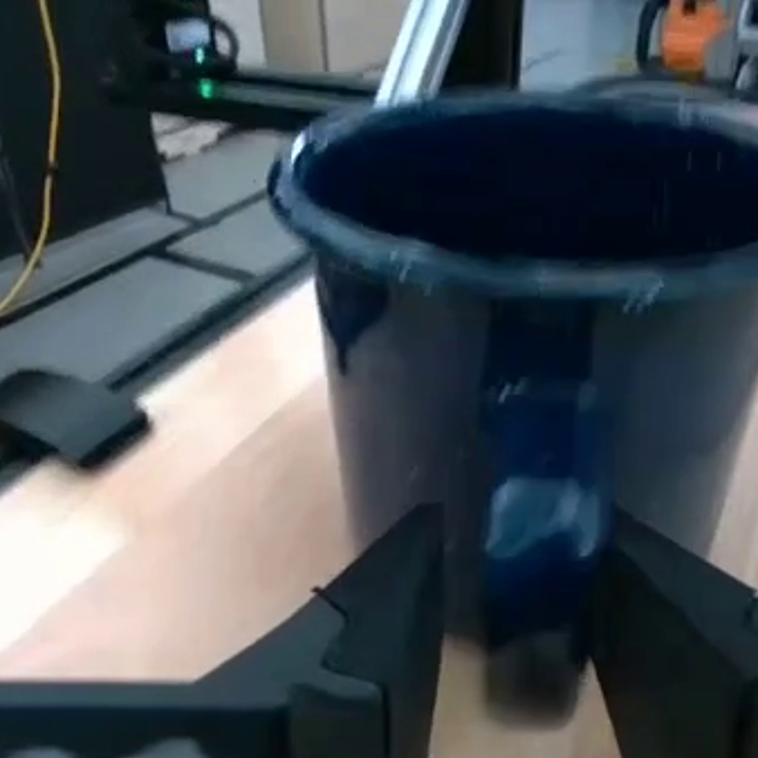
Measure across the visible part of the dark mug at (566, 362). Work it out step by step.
Physical size ≈ 7.3 cm
Opposite edges: (315, 251), (738, 438)
Size in the image = √((738 - 315)² + (438 - 251)²) = 462 px
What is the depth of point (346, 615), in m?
0.07
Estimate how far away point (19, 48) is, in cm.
194.4
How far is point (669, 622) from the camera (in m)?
0.07
